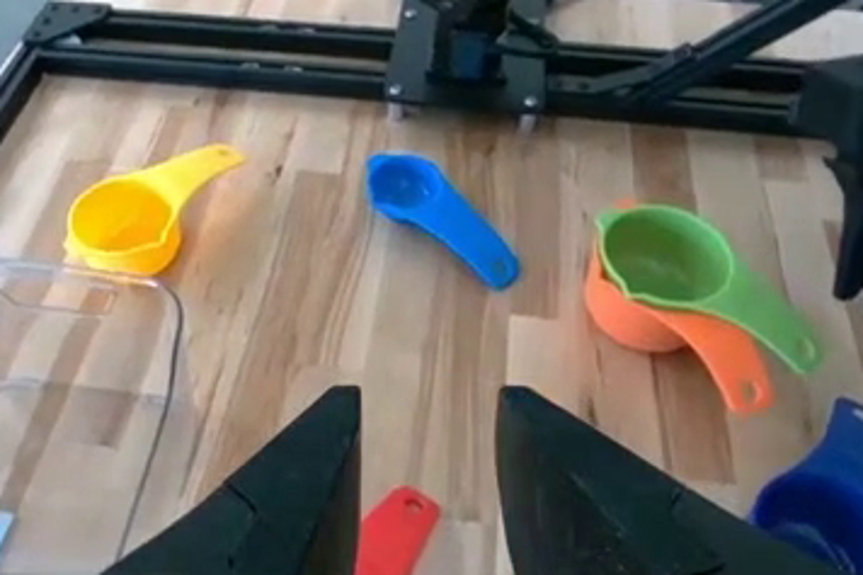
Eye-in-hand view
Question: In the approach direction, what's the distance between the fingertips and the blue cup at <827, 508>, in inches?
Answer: I'd say 9.6 inches.

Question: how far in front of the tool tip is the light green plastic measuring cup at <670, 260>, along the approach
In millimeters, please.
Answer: The light green plastic measuring cup at <670, 260> is 381 millimeters ahead.

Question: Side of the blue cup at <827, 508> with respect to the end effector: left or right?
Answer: Right.

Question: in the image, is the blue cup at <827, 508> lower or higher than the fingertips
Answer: The blue cup at <827, 508> is lower in the image.

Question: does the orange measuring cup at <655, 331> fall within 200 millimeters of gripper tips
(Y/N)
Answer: N.

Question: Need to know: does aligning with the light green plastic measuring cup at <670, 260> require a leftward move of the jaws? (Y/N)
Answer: N.

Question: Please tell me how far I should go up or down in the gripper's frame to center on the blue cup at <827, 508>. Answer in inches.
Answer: For the arm to point straight at the blue cup at <827, 508>, its up/down shift in the tool frame is 7.4 inches down.

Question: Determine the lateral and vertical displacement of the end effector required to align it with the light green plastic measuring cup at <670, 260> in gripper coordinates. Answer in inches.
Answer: In the end effector's frame, pointing the fingers straight at the light green plastic measuring cup at <670, 260> calls for a shift of 7.2 inches to the right and 3.9 inches down.

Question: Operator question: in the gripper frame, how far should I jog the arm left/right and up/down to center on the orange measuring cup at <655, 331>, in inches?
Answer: The in-plane displacement from the gripper axis to the orange measuring cup at <655, 331> amounts to 6.5 inches to the right and 5.2 inches down.

